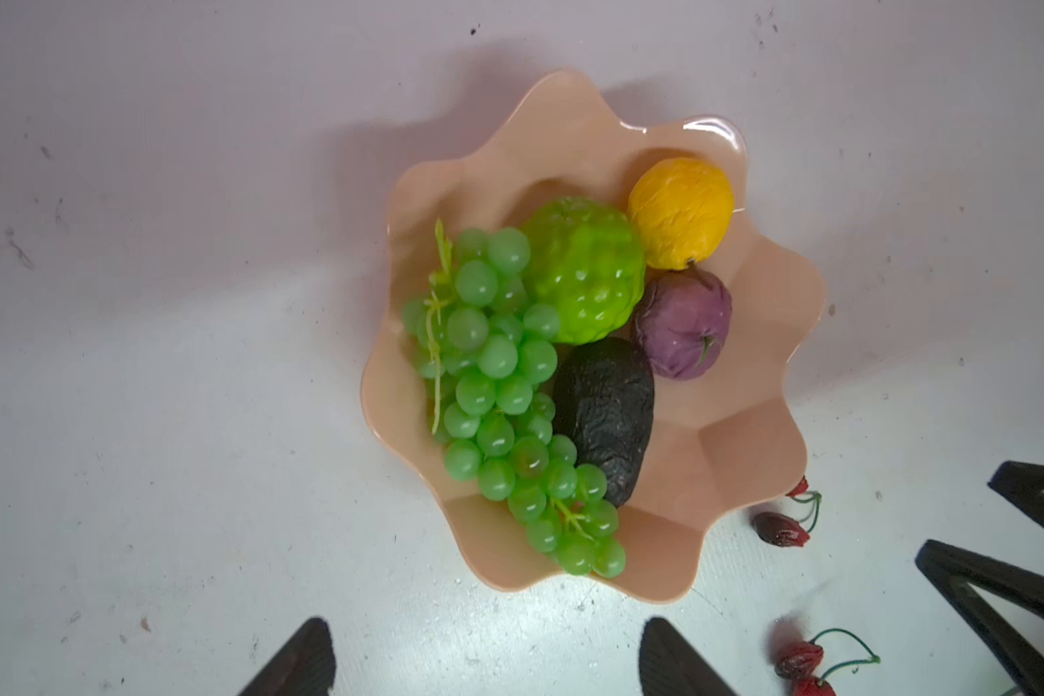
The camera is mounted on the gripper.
farther of the peach-pink fruit bowl and the bumpy lime-green ball = peach-pink fruit bowl
lens-to-dark avocado distance (centimeters) = 23.5
the bumpy lime-green ball width (real) (centimeters) = 5.9
